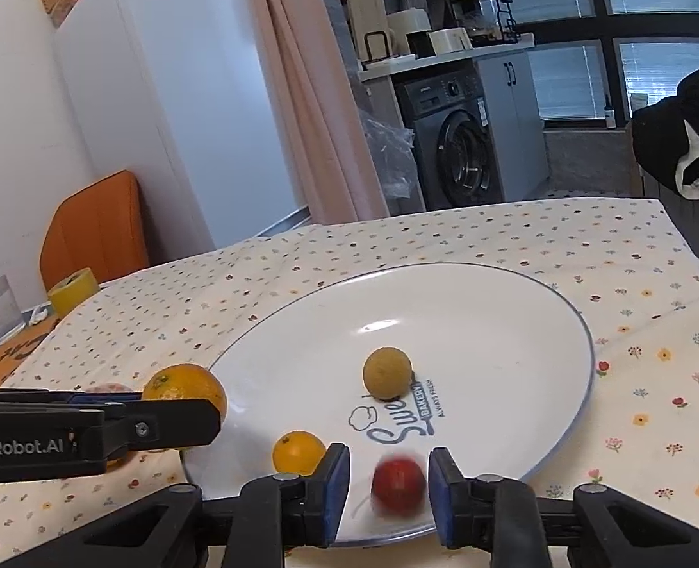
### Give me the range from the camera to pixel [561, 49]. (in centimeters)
about 228.4 cm

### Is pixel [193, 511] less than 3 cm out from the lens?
no

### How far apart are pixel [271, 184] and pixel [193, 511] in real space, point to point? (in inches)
about 48.2 in

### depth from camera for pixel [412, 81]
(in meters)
about 1.616 m

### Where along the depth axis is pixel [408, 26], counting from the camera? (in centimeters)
about 190.4 cm

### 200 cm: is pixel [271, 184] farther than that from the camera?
no

